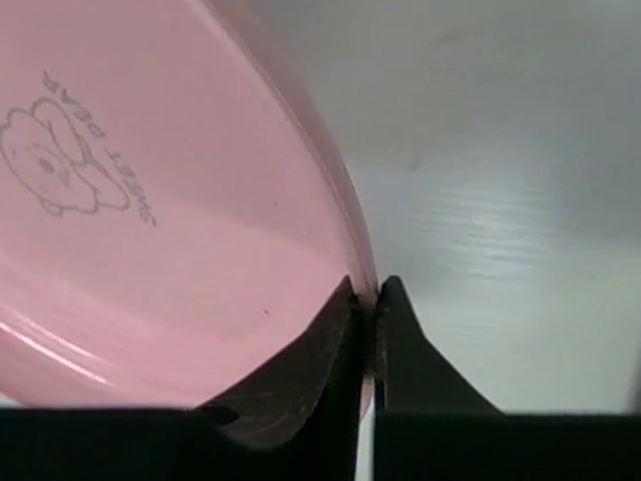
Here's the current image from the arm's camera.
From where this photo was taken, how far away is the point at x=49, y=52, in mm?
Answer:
About 146 mm
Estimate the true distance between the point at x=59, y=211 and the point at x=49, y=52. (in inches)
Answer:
About 1.9 in
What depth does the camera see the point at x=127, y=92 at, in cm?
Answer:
About 14.4 cm
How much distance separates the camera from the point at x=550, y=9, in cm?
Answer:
About 26.4 cm
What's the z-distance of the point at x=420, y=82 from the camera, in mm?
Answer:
About 289 mm
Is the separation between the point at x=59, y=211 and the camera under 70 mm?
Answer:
No
